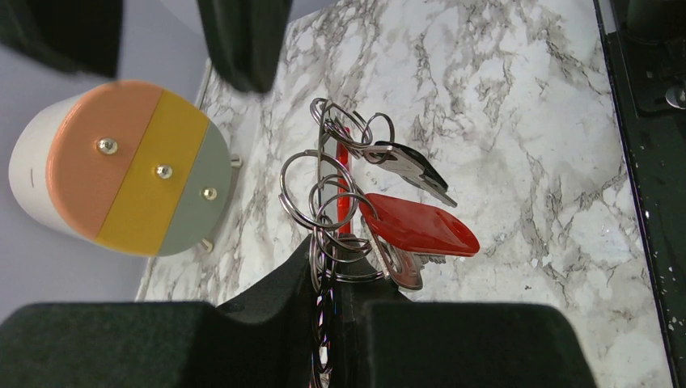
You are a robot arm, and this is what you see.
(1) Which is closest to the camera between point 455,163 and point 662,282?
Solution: point 662,282
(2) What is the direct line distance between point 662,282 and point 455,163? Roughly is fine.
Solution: 0.21 metres
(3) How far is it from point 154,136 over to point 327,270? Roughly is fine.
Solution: 0.46 metres
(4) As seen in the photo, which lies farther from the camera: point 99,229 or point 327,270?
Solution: point 99,229
